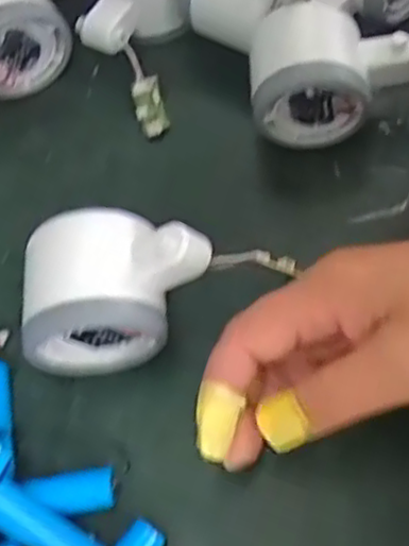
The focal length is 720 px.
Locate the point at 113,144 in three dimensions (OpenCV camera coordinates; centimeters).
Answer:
(-5.0, -7.1, 39.3)

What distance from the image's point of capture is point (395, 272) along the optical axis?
25.6 centimetres

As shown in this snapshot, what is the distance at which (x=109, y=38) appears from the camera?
38.1 centimetres

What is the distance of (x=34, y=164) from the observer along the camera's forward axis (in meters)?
0.398

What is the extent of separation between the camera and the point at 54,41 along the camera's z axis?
1.295ft

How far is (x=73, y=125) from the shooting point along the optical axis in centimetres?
41.1

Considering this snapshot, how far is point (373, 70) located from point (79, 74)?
177 millimetres

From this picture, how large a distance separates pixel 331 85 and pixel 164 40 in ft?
0.406

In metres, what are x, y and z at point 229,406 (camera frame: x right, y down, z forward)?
(0.010, 0.048, 0.274)

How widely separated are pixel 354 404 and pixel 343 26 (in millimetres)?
190

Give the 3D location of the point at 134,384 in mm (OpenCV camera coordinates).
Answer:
(-31, 49, 341)

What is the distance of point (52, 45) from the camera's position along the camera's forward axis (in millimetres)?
397

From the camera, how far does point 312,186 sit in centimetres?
36.1

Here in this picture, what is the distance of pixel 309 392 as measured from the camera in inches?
10.39

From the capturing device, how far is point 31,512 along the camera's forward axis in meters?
0.299
